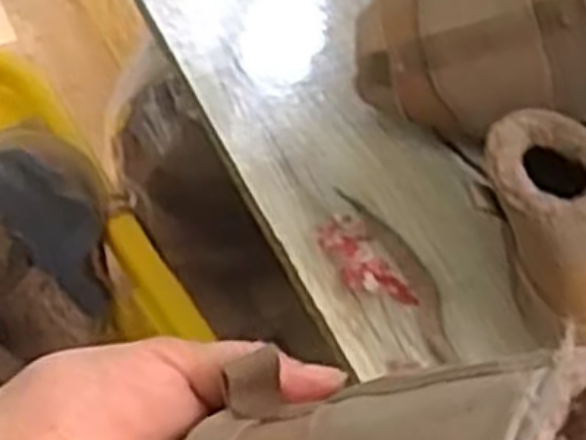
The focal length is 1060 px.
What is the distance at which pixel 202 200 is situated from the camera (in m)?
1.102

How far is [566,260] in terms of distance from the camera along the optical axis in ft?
1.576

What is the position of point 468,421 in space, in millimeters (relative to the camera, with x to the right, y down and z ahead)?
(42, 48, 253)

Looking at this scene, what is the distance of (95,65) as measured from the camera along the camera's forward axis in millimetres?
1568

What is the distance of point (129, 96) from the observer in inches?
44.32

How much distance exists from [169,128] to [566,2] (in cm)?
58.2

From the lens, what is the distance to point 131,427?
1.002 ft

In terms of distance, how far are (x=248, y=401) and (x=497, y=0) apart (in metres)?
0.367

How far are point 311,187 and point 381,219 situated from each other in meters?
0.048

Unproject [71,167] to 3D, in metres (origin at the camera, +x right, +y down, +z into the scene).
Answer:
(-0.166, -0.039, 0.798)

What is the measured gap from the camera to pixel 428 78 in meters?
0.617

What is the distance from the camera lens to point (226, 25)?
73.5 centimetres

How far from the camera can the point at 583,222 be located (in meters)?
0.475

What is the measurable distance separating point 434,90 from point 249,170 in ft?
0.397

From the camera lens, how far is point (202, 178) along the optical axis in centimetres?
110.0

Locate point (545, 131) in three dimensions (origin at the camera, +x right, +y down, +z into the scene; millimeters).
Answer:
(127, -44, 526)

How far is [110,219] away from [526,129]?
1.247 feet
